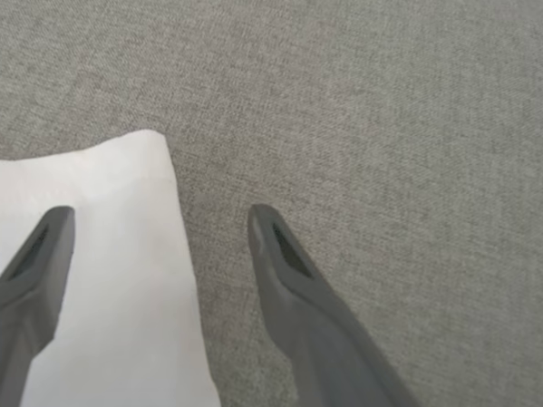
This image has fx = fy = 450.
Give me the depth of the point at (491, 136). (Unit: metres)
Estimated at 0.149 m.

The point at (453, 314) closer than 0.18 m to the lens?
yep

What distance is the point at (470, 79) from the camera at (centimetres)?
It's 15.7 cm away.

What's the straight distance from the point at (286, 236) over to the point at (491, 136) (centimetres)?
I'd say 8.6 cm.

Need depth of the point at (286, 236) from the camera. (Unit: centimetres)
I'd estimate 9.8 cm.

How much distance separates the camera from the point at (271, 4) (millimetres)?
It's about 151 mm away.

